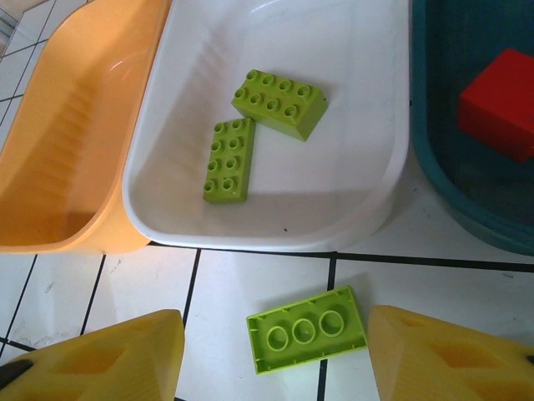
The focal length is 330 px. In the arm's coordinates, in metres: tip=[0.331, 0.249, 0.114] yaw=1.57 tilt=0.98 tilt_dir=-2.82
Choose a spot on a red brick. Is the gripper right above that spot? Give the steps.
Red brick: pixel (501, 104)
Going straight down, the gripper lands at: (350, 339)
Offset right in the picture ≈ 0.088 m
Offset up in the picture ≈ 0.096 m
Picture right, in the arm's axes = (cos(yaw), sin(yaw)) = (cos(1.57), sin(1.57)) = (0.001, 1.000)
Picture up, in the arm's axes = (-sin(yaw), cos(yaw)) = (-1.000, 0.001)
Move = offset right · picture right + offset up · picture up = 0.088 · (0.001, 1.000) + 0.096 · (-1.000, 0.001) = (-0.096, 0.088) m
Target = tip + move = (0.331, 0.249) + (-0.096, 0.088) = (0.235, 0.337) m
Length of the move = √((-0.096)² + 0.088²) = 0.130 m
Lined up (within 0.02 m)? 0.130 ≥ 0.02, so no
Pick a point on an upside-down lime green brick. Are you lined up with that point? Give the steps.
Upside-down lime green brick: pixel (307, 338)
Going straight down, the gripper lands at: (350, 339)
Offset right in the picture ≈ -0.024 m
Offset up in the picture ≈ 0.001 m
Picture right, in the arm's axes = (cos(yaw), sin(yaw)) = (cos(1.57), sin(1.57)) = (0.001, 1.000)
Picture up, in the arm's axes = (-sin(yaw), cos(yaw)) = (-1.000, 0.001)
Move = offset right · picture right + offset up · picture up = -0.024 · (0.001, 1.000) + 0.001 · (-1.000, 0.001) = (-0.001, -0.024) m
Target = tip + move = (0.331, 0.249) + (-0.001, -0.024) = (0.330, 0.225) m
Length of the move = √((-0.001)² + (-0.024)²) = 0.024 m
Lined up (within 0.02 m)? 0.024 ≥ 0.02, so no
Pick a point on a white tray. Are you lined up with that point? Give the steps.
White tray: pixel (334, 175)
Going straight down, the gripper lands at: (350, 339)
Offset right in the picture ≈ 0.000 m
Offset up in the picture ≈ 0.097 m
Picture right, in the arm's axes = (cos(yaw), sin(yaw)) = (cos(1.57), sin(1.57)) = (0.001, 1.000)
Picture up, in the arm's axes = (-sin(yaw), cos(yaw)) = (-1.000, 0.001)
Move = offset right · picture right + offset up · picture up = 0.000 · (0.001, 1.000) + 0.097 · (-1.000, 0.001) = (-0.097, 0.000) m
Target = tip + move = (0.331, 0.249) + (-0.097, 0.000) = (0.234, 0.249) m
Length of the move = √((-0.097)² + 0.000²) = 0.097 m
Lined up (within 0.02 m)? 0.097 ≥ 0.02, so no
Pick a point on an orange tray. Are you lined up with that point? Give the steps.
Orange tray: pixel (75, 125)
Going straight down, the gripper lands at: (350, 339)
Offset right in the picture ≈ -0.256 m
Offset up in the picture ≈ 0.212 m
Picture right, in the arm's axes = (cos(yaw), sin(yaw)) = (cos(1.57), sin(1.57)) = (0.001, 1.000)
Picture up, in the arm's axes = (-sin(yaw), cos(yaw)) = (-1.000, 0.001)
Move = offset right · picture right + offset up · picture up = -0.256 · (0.001, 1.000) + 0.212 · (-1.000, 0.001) = (-0.212, -0.256) m
Target = tip + move = (0.331, 0.249) + (-0.212, -0.256) = (0.119, -0.007) m
Length of the move = √((-0.212)² + (-0.256)²) = 0.332 m
Lined up (within 0.02 m)? 0.332 ≥ 0.02, so no
